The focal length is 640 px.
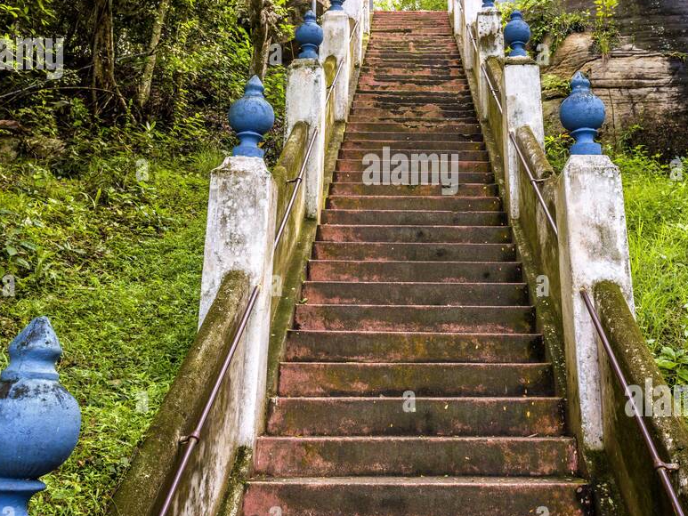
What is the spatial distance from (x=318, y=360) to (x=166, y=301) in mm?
2253

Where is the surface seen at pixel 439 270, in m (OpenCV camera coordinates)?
(0.81, 0.10, 5.36)

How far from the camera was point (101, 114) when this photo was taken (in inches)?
414

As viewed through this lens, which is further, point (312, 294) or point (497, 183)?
point (497, 183)

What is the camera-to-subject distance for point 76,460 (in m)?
4.21

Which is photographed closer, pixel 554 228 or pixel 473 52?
pixel 554 228

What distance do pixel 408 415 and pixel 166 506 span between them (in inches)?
68.6

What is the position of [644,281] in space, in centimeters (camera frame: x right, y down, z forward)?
(261, 21, 537)

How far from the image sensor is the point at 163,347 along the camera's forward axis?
5539 millimetres

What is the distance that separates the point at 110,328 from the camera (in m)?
5.77

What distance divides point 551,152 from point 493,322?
461cm

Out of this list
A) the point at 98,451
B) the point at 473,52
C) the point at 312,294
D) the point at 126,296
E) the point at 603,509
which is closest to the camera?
the point at 603,509

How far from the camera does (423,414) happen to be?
13.3 feet

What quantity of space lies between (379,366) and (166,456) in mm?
1802

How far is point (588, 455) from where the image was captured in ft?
11.8

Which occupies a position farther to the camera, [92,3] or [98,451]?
[92,3]

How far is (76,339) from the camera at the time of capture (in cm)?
558

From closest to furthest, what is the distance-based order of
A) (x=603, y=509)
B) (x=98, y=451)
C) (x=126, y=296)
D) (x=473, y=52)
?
(x=603, y=509) < (x=98, y=451) < (x=126, y=296) < (x=473, y=52)

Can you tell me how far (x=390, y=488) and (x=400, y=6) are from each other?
2799 centimetres

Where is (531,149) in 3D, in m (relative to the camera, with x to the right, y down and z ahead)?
(1.63, -0.94, 5.38)

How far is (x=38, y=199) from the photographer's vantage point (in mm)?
7943

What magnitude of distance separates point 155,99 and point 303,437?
8.76 meters

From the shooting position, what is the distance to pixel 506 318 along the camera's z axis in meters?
4.78
